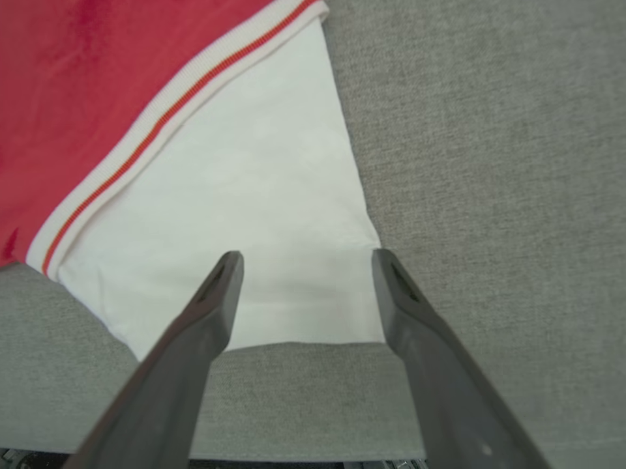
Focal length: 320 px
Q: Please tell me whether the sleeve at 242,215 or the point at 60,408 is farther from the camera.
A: The point at 60,408.
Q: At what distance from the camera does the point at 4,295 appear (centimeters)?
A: 15.3 centimeters.
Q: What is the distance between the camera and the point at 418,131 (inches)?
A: 4.6 inches.
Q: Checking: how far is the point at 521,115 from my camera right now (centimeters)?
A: 11.1 centimeters.
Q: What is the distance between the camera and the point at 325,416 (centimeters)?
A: 13.4 centimeters.
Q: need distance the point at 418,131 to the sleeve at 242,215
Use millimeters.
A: 73 millimeters.
